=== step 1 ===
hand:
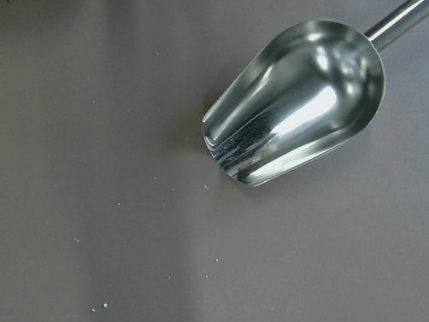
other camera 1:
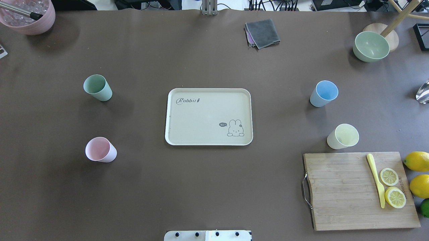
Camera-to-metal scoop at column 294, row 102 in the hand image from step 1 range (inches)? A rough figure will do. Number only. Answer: 12
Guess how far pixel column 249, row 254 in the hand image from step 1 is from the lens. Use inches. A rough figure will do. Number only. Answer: 13
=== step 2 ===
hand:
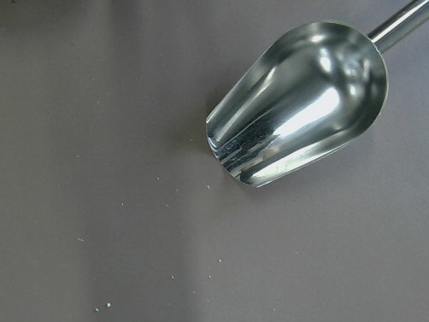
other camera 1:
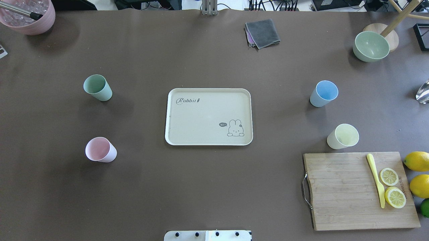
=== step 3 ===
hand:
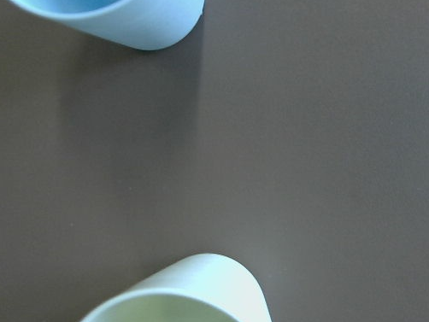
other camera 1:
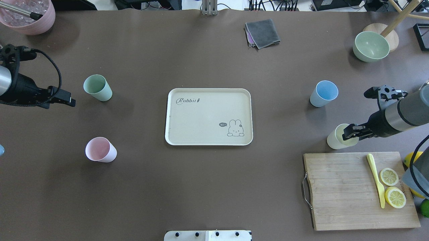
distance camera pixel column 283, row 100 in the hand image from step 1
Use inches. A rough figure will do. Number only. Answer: 12
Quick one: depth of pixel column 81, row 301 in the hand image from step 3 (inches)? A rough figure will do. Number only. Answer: 9
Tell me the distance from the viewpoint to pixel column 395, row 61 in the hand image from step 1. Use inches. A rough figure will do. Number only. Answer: 13
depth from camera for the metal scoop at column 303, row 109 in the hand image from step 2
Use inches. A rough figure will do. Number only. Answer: 12
